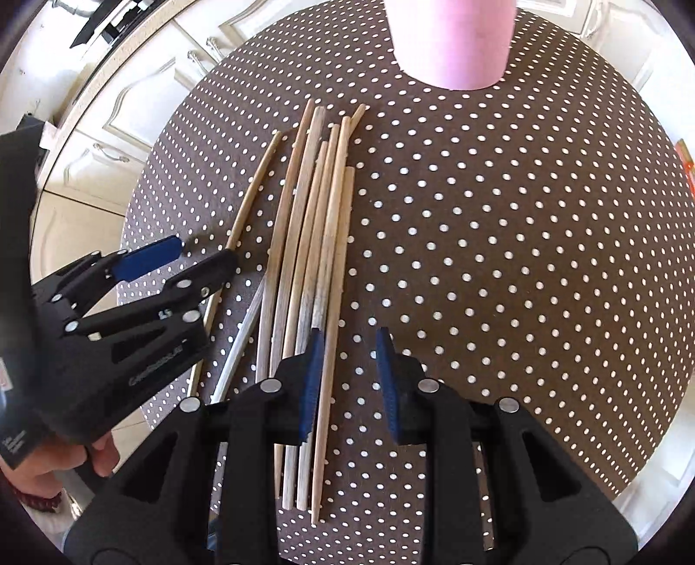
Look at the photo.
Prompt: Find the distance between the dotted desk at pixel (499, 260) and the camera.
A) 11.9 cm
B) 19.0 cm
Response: A

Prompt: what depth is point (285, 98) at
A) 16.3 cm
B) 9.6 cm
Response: A

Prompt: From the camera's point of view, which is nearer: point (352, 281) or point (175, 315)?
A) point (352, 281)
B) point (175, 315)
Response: B

